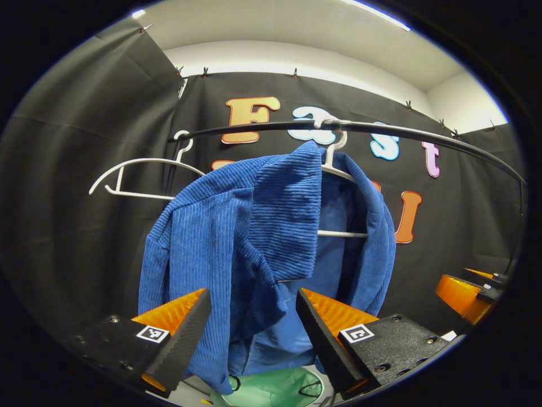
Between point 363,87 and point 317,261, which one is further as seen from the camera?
point 363,87

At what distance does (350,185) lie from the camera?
0.277 metres

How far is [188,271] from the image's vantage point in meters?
0.176

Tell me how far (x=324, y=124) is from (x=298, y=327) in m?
0.422

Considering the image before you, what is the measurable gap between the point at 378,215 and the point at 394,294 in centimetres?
93.7

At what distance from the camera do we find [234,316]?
24.2cm

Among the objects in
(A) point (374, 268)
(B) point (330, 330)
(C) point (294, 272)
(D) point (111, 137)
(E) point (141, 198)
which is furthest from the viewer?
(E) point (141, 198)

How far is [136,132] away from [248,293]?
0.828m

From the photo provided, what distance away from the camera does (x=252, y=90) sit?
31.66 inches

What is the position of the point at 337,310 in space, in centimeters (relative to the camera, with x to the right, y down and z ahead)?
(4.9, 8.4, 9.9)

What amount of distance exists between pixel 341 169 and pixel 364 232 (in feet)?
0.407

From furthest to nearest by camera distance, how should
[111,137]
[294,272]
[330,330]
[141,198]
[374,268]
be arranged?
1. [141,198]
2. [111,137]
3. [374,268]
4. [294,272]
5. [330,330]

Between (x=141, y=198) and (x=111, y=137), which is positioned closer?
(x=111, y=137)

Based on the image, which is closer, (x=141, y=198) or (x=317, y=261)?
(x=317, y=261)

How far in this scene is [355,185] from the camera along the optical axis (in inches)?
10.69

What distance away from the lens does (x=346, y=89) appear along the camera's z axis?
29.91 inches

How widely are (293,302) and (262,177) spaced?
25.1 cm

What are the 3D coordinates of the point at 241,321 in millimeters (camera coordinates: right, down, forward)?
(-47, 238, 252)

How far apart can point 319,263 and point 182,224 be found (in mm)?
231

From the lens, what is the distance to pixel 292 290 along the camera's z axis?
0.920 feet

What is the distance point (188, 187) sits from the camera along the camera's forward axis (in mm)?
189

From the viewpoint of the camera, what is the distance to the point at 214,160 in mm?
791

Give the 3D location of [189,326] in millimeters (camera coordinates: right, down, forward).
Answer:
(-49, 88, 79)
